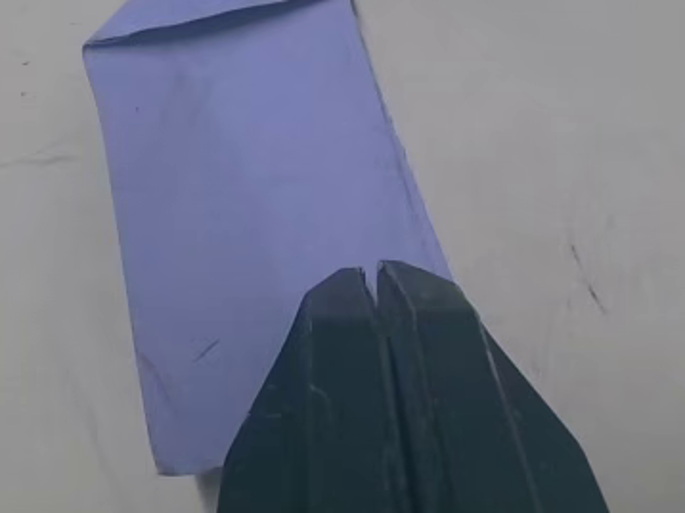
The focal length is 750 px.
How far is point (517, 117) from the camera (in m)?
0.128
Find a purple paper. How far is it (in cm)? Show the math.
Position in the image: (263, 177)
Opposite edges: (108, 158), (385, 110)
Apparent size = √((385 − 108)² + (158 − 110)²) = 281 px
Actual size ≈ 4.4 cm
Depth = focal length × actual size / apparent size = 750 × 4.4 / 281 = 11.7 cm
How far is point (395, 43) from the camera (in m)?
0.139
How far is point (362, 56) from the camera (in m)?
0.126
